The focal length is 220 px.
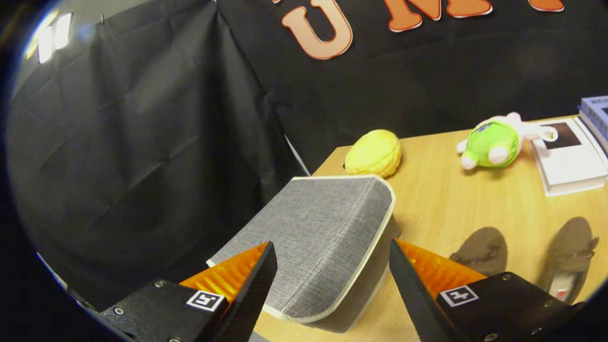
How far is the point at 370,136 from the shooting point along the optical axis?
572 mm

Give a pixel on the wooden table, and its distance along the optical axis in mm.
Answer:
(469, 204), 337 mm

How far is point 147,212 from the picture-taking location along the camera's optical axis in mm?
765

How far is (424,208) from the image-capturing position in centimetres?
40.1

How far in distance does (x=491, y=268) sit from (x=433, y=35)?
691 millimetres

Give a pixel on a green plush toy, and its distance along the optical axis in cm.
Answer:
(493,144), 30.4 cm

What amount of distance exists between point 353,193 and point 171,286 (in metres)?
0.25

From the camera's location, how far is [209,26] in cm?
82.4

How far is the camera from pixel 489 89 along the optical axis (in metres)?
0.46

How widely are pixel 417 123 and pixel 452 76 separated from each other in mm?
233

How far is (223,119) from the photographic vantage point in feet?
3.06

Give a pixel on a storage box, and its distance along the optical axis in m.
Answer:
[312, 238], 0.260 m

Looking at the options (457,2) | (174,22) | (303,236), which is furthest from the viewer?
(174,22)

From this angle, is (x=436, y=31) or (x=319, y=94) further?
(x=319, y=94)

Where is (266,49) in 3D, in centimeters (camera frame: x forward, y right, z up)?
(86.3, -18.9, 61.9)

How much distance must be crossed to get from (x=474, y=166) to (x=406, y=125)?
0.39 metres

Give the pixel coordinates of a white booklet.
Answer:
(569, 160)

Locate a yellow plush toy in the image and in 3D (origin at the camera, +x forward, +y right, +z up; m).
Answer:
(373, 153), at (0.536, 0.172, 0.047)

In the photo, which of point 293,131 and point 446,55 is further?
point 293,131

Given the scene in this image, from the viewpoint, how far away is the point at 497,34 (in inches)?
12.87

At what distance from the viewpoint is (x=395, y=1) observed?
44.4 cm

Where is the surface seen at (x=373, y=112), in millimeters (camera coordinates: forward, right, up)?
(784, 256, 249)
